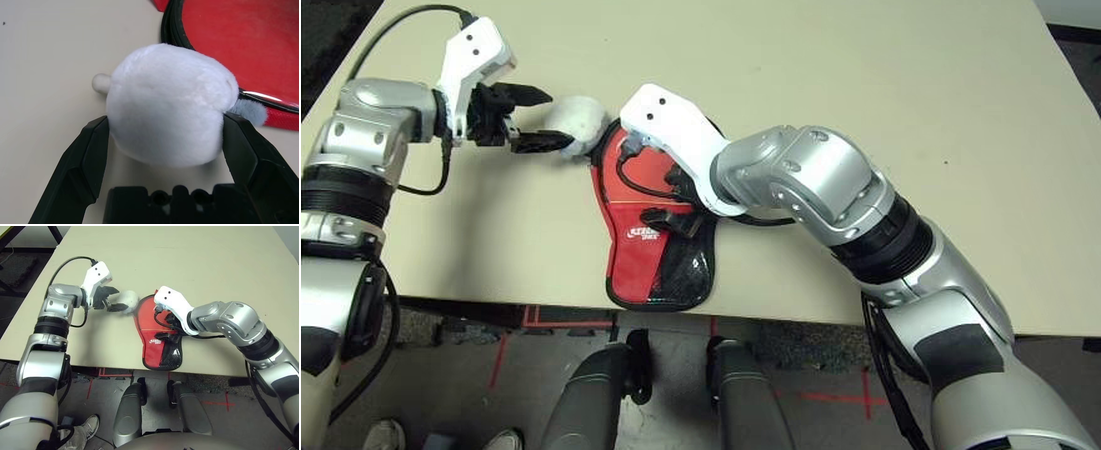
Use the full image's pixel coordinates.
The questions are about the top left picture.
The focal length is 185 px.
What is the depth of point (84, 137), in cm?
8.8
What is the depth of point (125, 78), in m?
0.107
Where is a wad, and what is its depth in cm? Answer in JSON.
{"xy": [168, 102], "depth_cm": 9.8}
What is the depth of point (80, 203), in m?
0.080
